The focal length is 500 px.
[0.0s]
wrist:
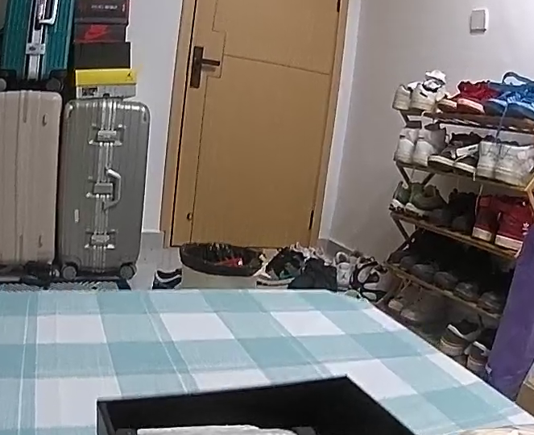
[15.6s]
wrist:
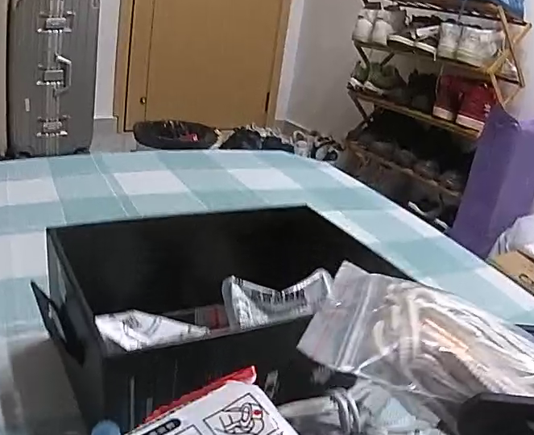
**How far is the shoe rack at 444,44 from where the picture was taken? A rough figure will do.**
~1.5 meters.

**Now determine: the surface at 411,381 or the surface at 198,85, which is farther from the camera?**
The surface at 198,85.

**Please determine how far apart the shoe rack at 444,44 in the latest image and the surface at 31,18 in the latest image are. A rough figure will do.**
~1.5 meters.

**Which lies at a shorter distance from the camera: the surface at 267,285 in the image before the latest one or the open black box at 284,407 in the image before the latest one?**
The open black box at 284,407 in the image before the latest one.

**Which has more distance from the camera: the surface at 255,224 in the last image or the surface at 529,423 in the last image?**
The surface at 255,224 in the last image.

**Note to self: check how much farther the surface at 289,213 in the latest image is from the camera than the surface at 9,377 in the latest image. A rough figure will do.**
~0.1 meters.

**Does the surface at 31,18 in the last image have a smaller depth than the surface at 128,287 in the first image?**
Yep.

